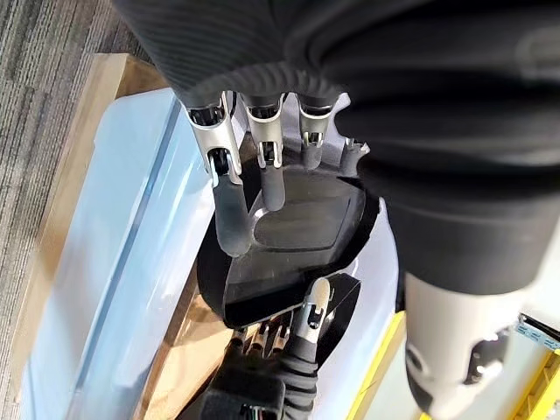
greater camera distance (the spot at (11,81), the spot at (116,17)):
spot at (116,17)
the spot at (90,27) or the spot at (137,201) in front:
spot at (137,201)
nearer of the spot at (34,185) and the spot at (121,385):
spot at (121,385)
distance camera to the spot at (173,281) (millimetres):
116
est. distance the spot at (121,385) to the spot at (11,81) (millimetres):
468
